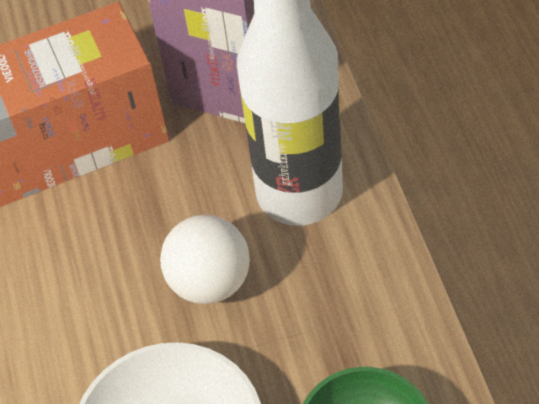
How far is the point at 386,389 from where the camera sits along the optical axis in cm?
73.1

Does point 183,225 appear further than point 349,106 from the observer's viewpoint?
No

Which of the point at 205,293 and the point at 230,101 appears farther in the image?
the point at 230,101

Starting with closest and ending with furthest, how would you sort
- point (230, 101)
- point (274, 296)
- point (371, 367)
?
point (371, 367) → point (274, 296) → point (230, 101)

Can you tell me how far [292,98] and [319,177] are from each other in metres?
0.089

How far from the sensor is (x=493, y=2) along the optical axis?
209.2 cm

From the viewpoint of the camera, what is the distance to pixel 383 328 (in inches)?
30.23

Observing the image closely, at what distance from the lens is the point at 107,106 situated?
803 millimetres

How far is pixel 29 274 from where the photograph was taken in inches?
31.83

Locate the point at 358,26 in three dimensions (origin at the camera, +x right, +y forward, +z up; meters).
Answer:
(0.153, 2.084, 0.303)

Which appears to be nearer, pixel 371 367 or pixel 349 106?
pixel 371 367

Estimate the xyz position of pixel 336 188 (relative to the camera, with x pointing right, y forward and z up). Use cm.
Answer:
(4.4, 80.3, 0.9)

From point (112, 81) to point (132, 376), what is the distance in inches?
7.54

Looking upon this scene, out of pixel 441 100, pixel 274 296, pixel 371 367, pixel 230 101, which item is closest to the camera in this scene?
pixel 371 367

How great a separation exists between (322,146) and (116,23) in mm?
170

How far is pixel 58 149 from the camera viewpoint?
32.17 inches

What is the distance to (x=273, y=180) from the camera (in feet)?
2.546

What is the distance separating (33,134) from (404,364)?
0.284 metres

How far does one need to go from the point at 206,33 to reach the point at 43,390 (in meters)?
0.253

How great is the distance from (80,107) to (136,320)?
0.473 feet

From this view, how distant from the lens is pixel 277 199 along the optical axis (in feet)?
2.601

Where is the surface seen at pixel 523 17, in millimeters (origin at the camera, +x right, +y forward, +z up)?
(434, 2068, 316)

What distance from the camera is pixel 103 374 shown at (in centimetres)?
73.6
